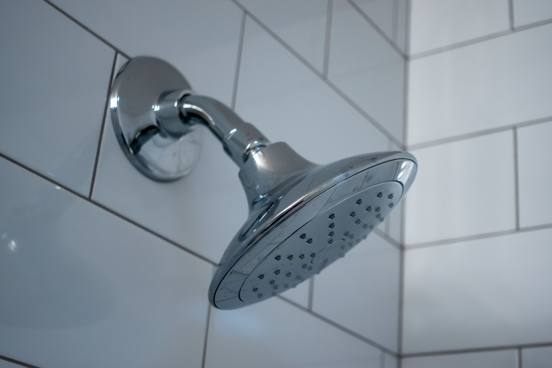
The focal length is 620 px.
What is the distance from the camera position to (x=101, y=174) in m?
0.56

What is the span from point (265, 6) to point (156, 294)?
1.38 feet

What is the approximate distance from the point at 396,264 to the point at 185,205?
44cm

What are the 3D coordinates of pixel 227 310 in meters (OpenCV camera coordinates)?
(-0.05, 0.14, 0.66)

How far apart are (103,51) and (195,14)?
5.8 inches

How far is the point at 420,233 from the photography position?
987 mm

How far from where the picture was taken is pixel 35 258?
49cm

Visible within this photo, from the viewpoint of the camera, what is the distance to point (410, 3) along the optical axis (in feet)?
3.86

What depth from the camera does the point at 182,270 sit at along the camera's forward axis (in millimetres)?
620

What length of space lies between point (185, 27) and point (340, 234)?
356 millimetres

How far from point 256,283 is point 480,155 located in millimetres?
653

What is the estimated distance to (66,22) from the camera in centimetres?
55

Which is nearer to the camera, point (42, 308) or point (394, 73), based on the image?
point (42, 308)

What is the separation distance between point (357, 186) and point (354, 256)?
49 cm

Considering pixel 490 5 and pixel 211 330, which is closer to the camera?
pixel 211 330

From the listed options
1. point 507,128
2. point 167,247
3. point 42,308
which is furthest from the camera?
point 507,128

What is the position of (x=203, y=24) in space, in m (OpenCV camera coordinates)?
(-0.08, -0.18, 0.70)

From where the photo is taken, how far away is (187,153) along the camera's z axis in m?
0.64

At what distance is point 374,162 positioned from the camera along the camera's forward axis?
399mm

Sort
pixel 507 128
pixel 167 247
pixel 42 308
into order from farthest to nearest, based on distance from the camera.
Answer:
pixel 507 128, pixel 167 247, pixel 42 308

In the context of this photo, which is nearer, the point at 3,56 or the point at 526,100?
the point at 3,56

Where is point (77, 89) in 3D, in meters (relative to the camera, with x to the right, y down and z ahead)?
(-0.18, -0.08, 0.55)

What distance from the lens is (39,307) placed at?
484 millimetres
